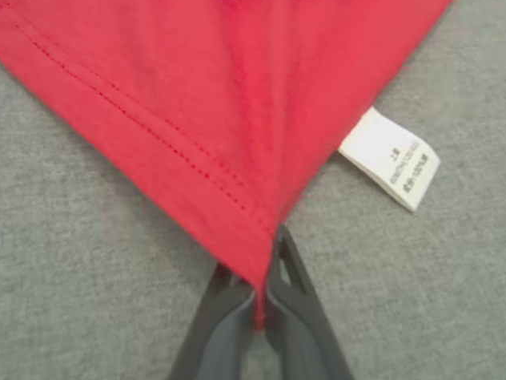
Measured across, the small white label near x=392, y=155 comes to 31 mm.
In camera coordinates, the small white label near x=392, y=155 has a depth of 127 mm.
